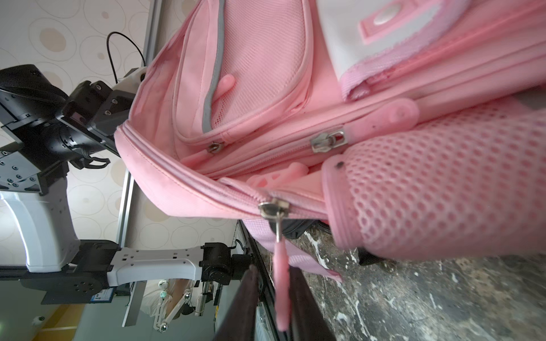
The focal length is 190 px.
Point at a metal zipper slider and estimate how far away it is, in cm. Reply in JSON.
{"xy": [327, 141], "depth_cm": 11.3}
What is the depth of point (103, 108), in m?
0.265
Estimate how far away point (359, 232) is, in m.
0.077
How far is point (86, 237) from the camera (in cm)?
67.9
